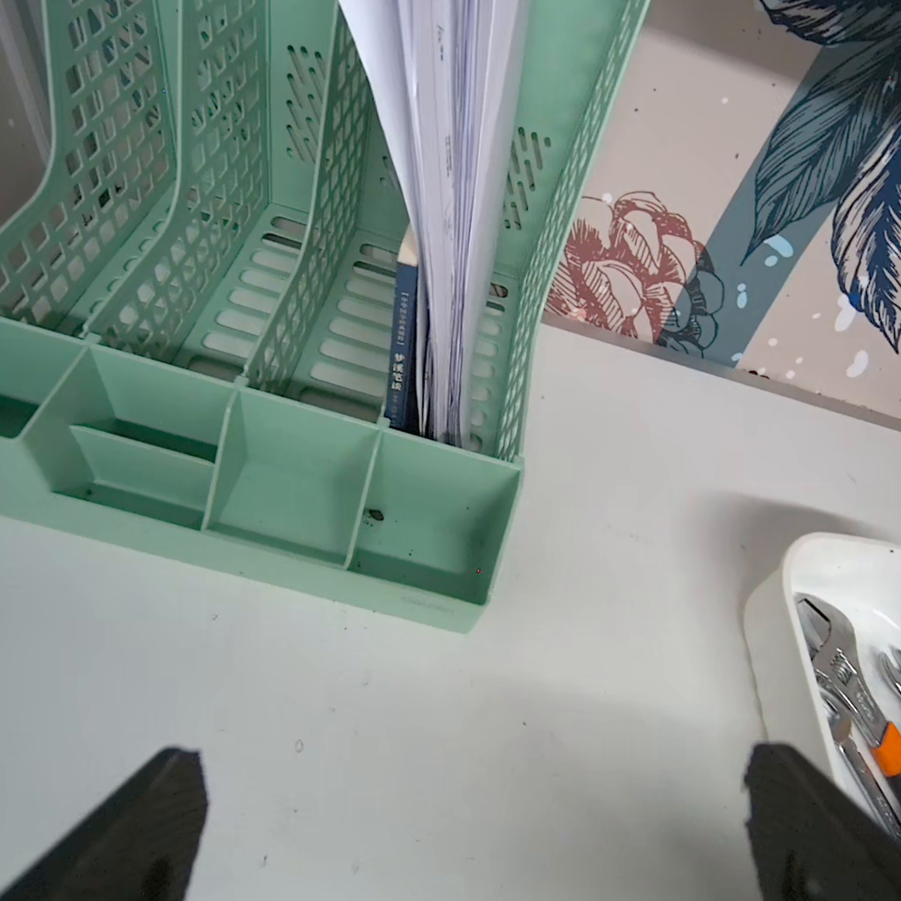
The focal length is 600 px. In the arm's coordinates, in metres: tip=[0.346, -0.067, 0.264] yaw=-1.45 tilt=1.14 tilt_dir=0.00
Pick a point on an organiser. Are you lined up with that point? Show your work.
Organiser: pixel (132, 382)
Spot straight below the gripper: (348, 870)
Gap right in the image ≈ -0.153 m
Gap up in the image ≈ 0.208 m
Image right, in the arm's axes = (cos(yaw), sin(yaw)) = (cos(-1.45), sin(-1.45)) = (0.121, -0.993)
Image up, in the arm's axes = (-sin(yaw), cos(yaw)) = (0.993, 0.121)
Move = gap right · image right + gap up · image up = -0.153 · (0.121, -0.993) + 0.208 · (0.993, 0.121) = (0.188, 0.177) m
Target = tip + move = (0.346, -0.067) + (0.188, 0.177) = (0.534, 0.110) m
Length of the move = √(0.188² + 0.177²) = 0.258 m
Lined up (within 0.02 m)? 0.258 ≥ 0.02, so no
